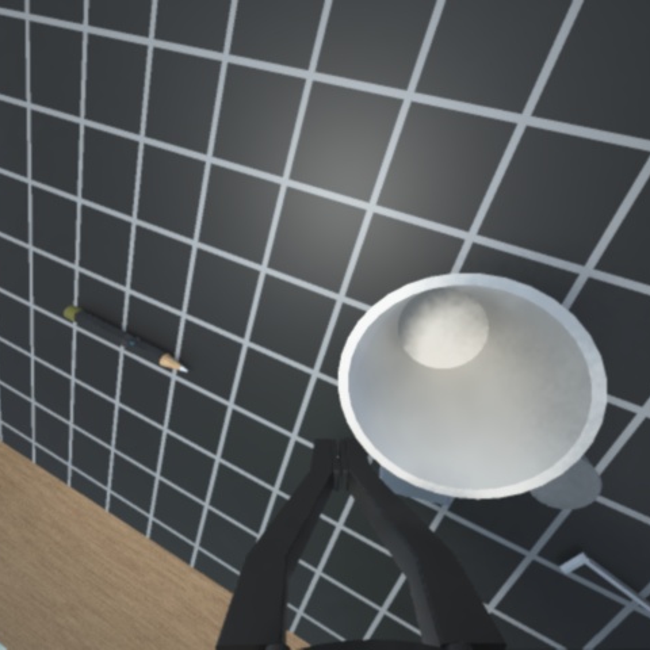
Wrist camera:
[INFO] approach-axis distance from the fingertips to the pencil: 10.4 cm.
[INFO] hand lateral shift for the pencil: 14.5 cm left.
[INFO] left-right and up-down from the gripper axis to the spot at 257,450: 4.8 cm left / 7.2 cm down.
